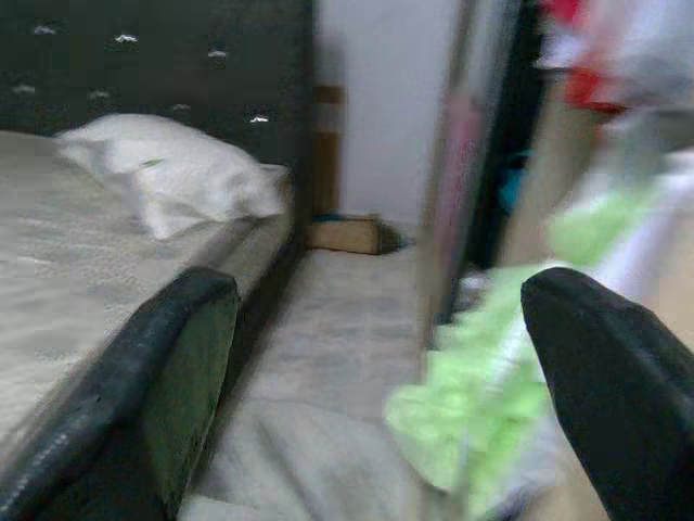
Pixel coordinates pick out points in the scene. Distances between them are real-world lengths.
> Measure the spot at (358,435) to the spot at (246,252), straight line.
Approximately 18.8 in.
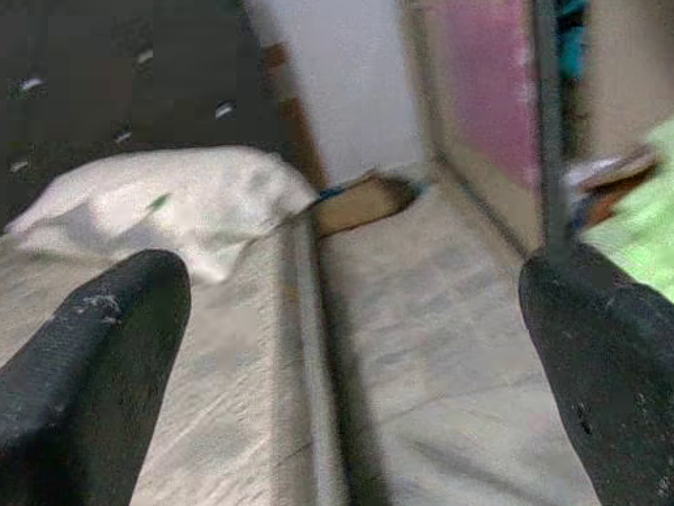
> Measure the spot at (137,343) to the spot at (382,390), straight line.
Approximately 41.7 in.
